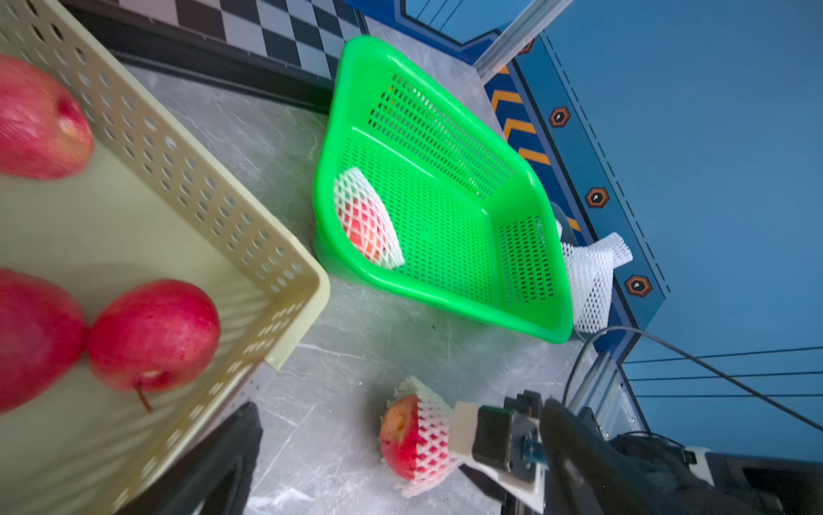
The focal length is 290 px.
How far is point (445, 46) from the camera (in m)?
0.668
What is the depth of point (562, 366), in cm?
52.1
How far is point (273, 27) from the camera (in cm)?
30.5
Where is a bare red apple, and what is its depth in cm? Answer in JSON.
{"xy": [155, 335], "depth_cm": 15.3}
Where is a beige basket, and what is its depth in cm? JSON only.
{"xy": [155, 215], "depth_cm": 21.7}
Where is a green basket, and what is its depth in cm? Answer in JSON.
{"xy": [461, 192], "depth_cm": 48.2}
